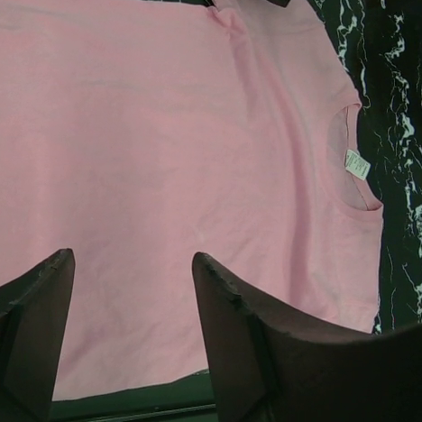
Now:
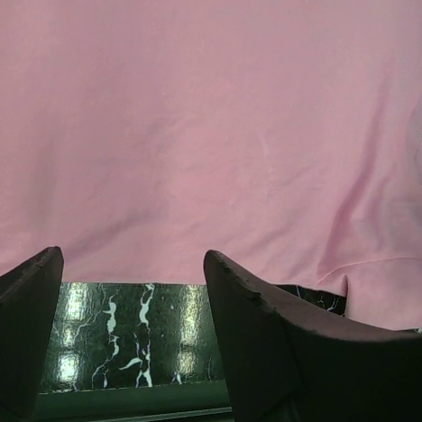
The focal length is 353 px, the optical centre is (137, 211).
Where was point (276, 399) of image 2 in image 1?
on the gripper
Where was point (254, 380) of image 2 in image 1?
on the gripper
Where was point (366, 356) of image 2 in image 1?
on the gripper
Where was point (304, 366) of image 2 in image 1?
on the gripper
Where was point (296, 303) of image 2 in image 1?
on the gripper
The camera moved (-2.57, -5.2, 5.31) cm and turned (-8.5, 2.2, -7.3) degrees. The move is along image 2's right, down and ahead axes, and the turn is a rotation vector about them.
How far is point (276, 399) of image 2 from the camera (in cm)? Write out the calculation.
Match in image 1: it moves with the camera, so can't triangulate
Estimated depth ≈ 7.5 cm
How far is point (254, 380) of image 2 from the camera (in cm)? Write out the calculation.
Match in image 1: it moves with the camera, so can't triangulate
Estimated depth ≈ 8.9 cm
